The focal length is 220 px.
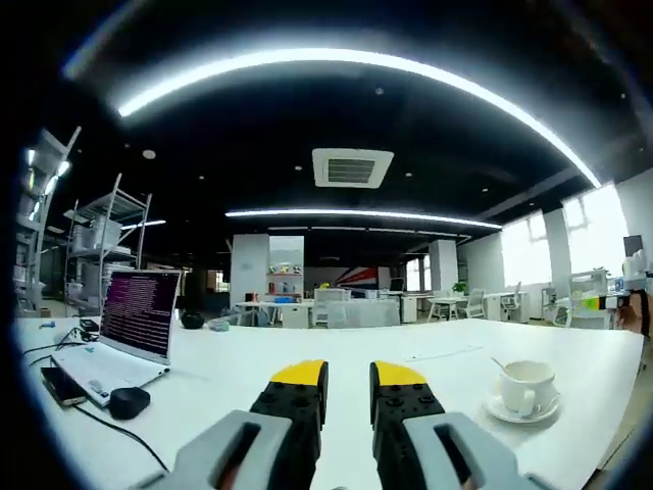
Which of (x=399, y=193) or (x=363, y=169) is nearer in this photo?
(x=363, y=169)

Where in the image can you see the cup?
[528,384]

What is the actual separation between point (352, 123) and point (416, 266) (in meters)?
4.44

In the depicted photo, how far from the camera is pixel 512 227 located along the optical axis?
13.980 ft

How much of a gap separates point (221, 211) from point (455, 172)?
4310mm

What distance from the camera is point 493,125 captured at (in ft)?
5.19

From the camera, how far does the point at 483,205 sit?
370.4 cm

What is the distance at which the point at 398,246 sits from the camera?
5.77 m

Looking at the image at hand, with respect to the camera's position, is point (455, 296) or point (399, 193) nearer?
point (399, 193)

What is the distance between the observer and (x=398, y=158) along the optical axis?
98.43 inches

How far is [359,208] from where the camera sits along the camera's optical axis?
4.13 m

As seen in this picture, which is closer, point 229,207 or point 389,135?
point 389,135

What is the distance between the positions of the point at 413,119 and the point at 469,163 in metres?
1.22

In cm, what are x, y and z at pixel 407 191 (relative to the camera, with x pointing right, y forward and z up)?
(109.1, 337.9, 124.3)

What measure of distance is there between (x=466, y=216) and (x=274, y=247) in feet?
14.27

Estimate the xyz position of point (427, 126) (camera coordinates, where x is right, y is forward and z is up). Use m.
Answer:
(0.910, 1.853, 1.507)

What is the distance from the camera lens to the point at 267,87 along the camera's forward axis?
1.34m

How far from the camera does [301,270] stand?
13.720 ft
